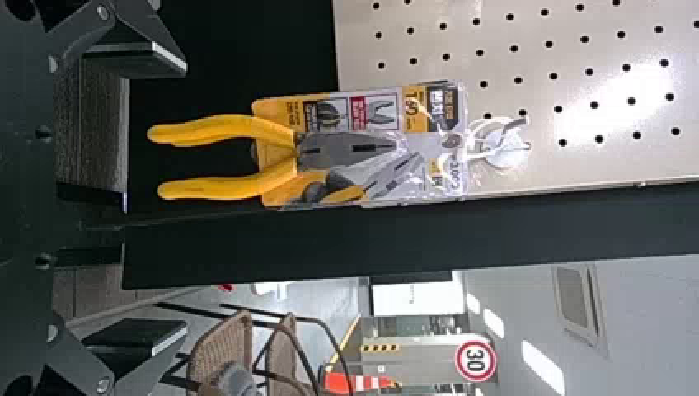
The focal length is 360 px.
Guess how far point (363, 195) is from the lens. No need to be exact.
23 cm.
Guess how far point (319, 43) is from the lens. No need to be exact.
37 cm.
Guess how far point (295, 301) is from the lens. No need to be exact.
265 cm.
